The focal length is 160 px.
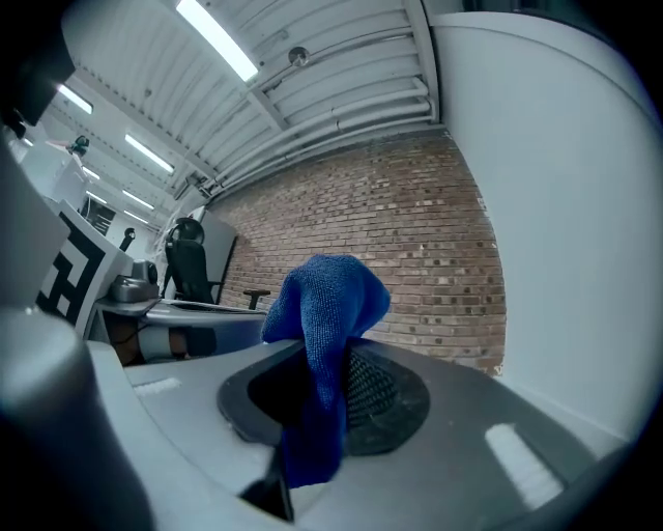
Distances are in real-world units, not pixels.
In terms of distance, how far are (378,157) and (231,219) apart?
213.1cm

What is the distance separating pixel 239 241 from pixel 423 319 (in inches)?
78.98

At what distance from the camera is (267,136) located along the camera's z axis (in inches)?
68.58

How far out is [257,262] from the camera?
1509mm

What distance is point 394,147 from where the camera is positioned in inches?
49.45

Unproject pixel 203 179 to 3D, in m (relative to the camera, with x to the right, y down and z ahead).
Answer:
(-2.539, -1.651, 2.473)

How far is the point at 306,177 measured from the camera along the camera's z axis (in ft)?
5.32

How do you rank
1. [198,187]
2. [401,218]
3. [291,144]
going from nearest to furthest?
1. [401,218]
2. [291,144]
3. [198,187]

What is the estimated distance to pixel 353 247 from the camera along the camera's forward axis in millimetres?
1115

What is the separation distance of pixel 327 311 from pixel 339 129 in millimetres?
1861

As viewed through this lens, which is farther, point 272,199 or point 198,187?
point 198,187

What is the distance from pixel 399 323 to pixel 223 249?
76.28 inches

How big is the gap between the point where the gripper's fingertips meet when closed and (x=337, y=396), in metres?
0.04

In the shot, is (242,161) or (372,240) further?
(242,161)

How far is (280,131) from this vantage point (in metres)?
1.51

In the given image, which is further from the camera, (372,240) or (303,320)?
(372,240)

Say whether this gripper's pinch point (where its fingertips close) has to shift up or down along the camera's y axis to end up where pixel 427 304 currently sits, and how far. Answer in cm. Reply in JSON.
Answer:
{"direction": "down", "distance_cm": 19.2}

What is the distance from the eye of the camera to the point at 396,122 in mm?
1174

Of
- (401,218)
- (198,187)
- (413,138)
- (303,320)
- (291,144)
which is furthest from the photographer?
(198,187)

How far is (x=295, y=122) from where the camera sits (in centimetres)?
156.6

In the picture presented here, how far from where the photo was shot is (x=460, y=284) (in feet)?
2.44

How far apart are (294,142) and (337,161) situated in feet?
1.86

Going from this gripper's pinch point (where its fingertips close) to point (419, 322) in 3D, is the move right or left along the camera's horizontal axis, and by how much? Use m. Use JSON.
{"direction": "right", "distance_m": 0.515}

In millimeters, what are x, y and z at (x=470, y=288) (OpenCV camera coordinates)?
(805, 156, 708)

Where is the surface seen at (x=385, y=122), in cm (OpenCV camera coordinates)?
(56.6, -137.7, 121.3)

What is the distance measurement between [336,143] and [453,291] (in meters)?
1.84

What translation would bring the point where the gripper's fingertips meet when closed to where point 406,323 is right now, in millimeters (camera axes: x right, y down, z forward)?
(452, 300, 708)
